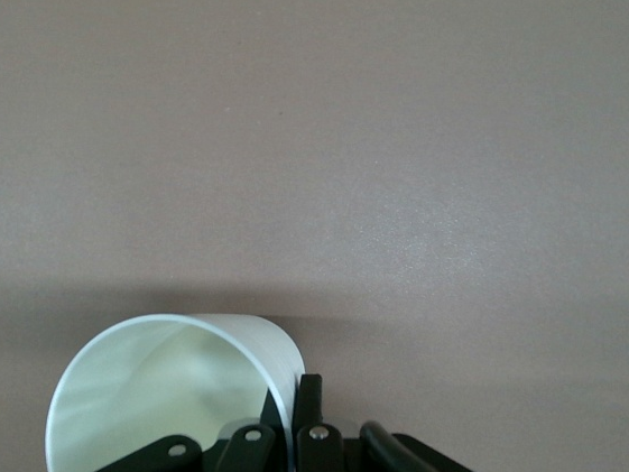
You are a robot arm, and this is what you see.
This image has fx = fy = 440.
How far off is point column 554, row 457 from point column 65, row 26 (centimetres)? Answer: 31.7 centimetres
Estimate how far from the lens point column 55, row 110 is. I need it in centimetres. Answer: 21.1 centimetres
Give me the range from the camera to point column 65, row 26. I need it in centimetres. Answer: 21.5 centimetres
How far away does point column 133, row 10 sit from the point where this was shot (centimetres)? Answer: 21.7 centimetres
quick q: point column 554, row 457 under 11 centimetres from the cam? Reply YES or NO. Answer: NO
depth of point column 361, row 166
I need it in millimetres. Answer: 213 millimetres
